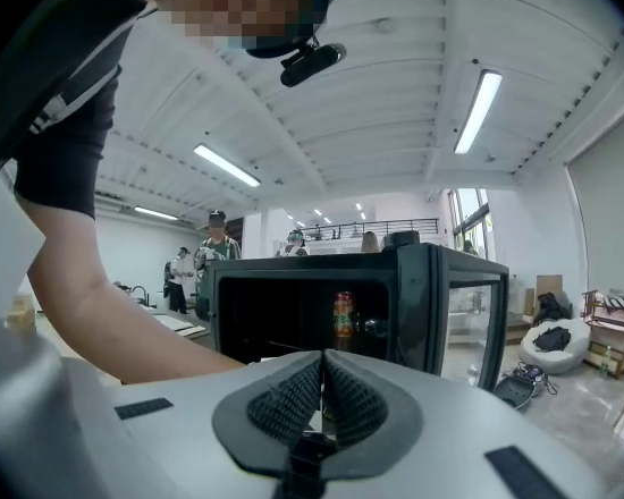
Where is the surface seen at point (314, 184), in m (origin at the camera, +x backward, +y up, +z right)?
(-3.437, 1.346, 0.050)

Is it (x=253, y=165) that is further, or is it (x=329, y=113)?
(x=253, y=165)

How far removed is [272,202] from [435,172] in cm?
372.3

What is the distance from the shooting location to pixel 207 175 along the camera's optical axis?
2.98 m

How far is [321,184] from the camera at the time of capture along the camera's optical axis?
3.49 m

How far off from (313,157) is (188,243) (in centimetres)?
469.6

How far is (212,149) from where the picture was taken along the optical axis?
2323 mm

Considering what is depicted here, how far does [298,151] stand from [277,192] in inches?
55.86

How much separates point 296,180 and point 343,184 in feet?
3.28

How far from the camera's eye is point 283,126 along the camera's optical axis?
210.6 cm

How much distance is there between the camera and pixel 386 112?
1.80 m

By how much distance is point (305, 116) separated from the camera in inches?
76.71

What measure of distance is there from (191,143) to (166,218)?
3177 millimetres

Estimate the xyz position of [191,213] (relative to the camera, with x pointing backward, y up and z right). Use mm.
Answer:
(-4426, 1072, -3498)

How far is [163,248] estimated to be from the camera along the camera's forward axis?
14.065 ft

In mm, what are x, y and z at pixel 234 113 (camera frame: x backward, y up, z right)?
(-1800, 1731, -1000)

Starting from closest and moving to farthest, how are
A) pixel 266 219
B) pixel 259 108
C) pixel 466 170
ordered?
1. pixel 259 108
2. pixel 466 170
3. pixel 266 219

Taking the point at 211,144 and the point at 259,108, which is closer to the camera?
the point at 259,108

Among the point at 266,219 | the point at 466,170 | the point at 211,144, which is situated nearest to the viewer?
the point at 211,144

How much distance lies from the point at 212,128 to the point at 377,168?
9.217ft

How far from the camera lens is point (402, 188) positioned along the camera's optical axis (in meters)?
3.20

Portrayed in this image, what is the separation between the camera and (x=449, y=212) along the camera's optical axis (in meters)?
3.84

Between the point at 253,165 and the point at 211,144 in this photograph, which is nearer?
the point at 211,144
